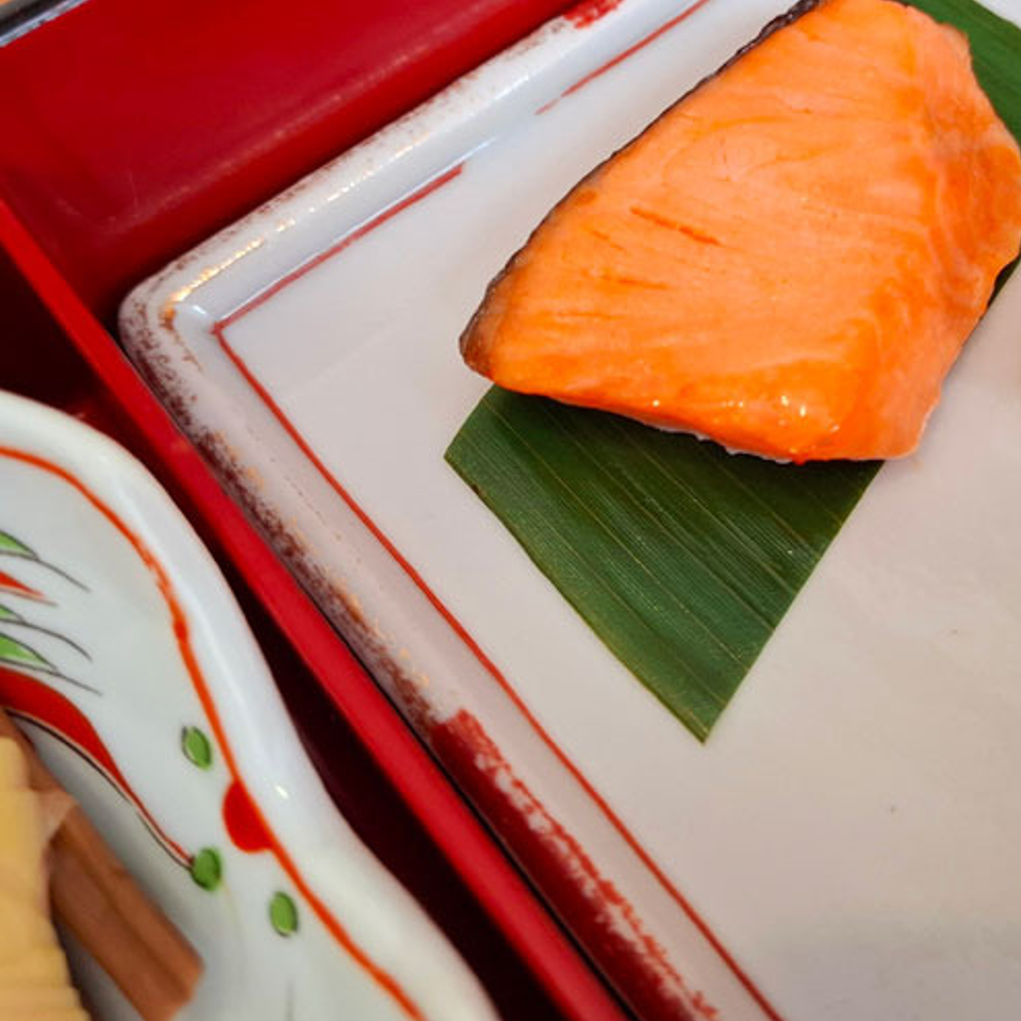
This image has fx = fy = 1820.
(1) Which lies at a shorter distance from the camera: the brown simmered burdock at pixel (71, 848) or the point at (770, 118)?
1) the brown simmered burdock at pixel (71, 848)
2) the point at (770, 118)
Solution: 1) the brown simmered burdock at pixel (71, 848)
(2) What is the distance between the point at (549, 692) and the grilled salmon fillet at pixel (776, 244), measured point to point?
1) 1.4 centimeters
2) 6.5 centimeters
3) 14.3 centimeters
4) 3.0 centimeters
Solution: 2) 6.5 centimeters
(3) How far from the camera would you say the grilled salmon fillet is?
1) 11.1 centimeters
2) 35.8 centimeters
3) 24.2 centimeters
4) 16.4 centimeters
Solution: 3) 24.2 centimeters
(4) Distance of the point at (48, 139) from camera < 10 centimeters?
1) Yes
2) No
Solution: 2) No
